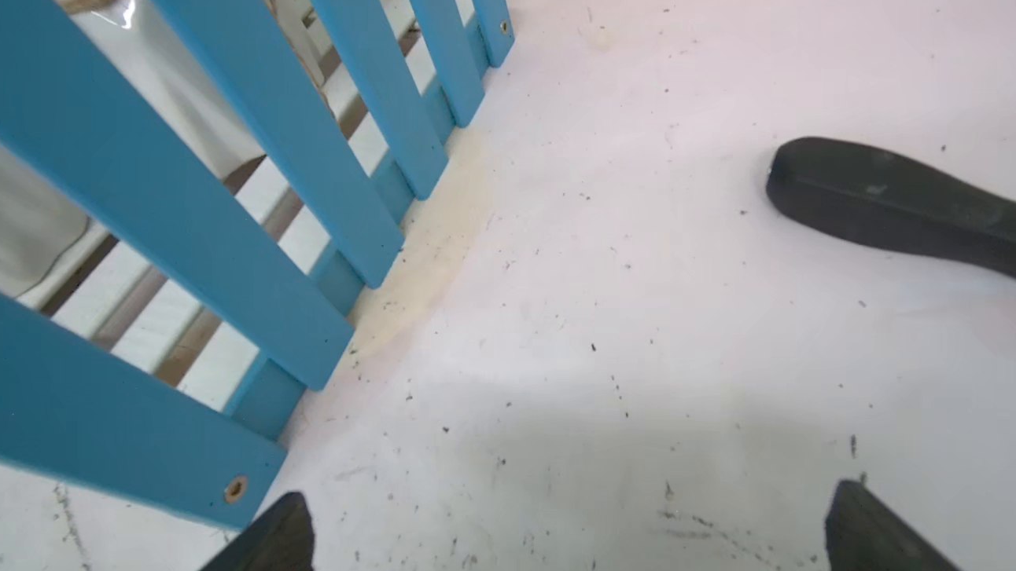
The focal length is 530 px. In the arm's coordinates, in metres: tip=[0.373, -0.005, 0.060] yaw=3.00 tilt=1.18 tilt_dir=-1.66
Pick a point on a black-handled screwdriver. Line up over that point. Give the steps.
Black-handled screwdriver: at (865, 195)
Spot straight below the gripper: (588, 569)
Gap right in the picture ≈ 0.088 m
Gap up in the picture ≈ 0.084 m
Picture right, in the arm's axes = (cos(yaw), sin(yaw)) = (cos(3.00), sin(3.00)) = (-0.990, 0.141)
Picture up, in the arm's axes = (-sin(yaw), cos(yaw)) = (-0.141, -0.990)
Move = gap right × picture right + gap up × picture up = 0.088 × (-0.990, 0.141) + 0.084 × (-0.141, -0.990) = (-0.099, -0.071) m
New position = tip + move = (0.373, -0.005) + (-0.099, -0.071) = (0.274, -0.076) m
Distance to move = √((-0.099)² + (-0.071)²) = 0.122 m
Lined up before moving (within 0.02 m)? 0.122 ≥ 0.02, so no
